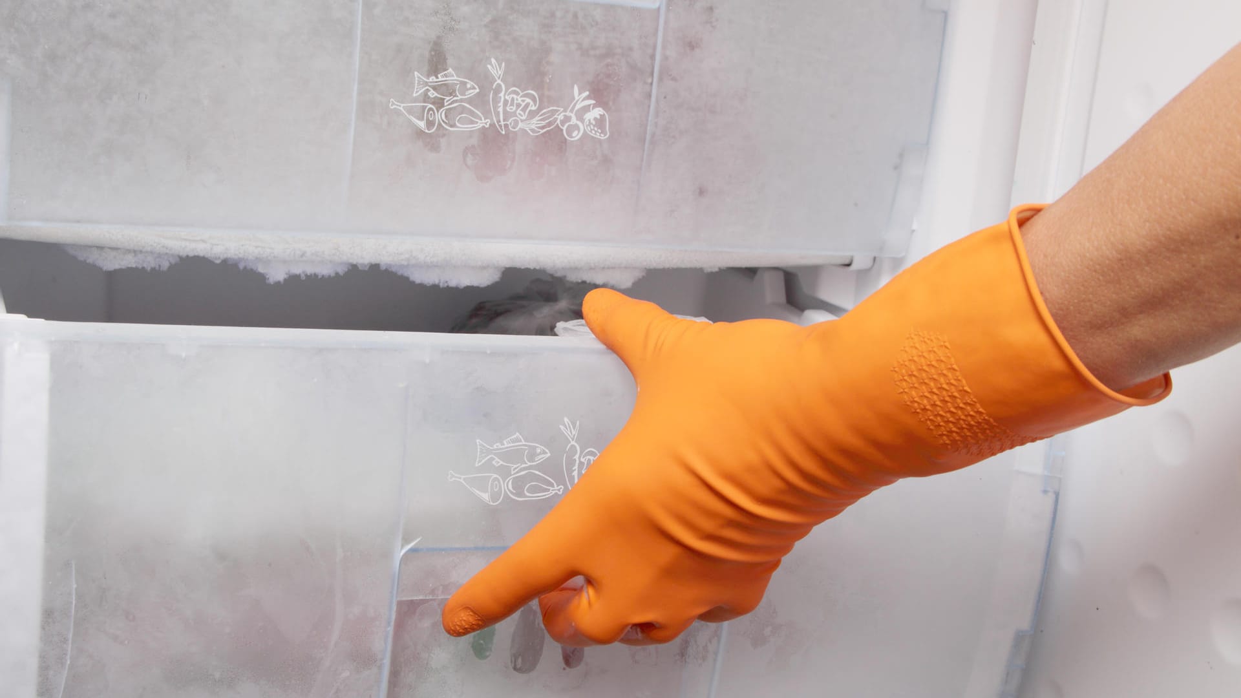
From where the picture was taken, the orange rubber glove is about 18 inches away.
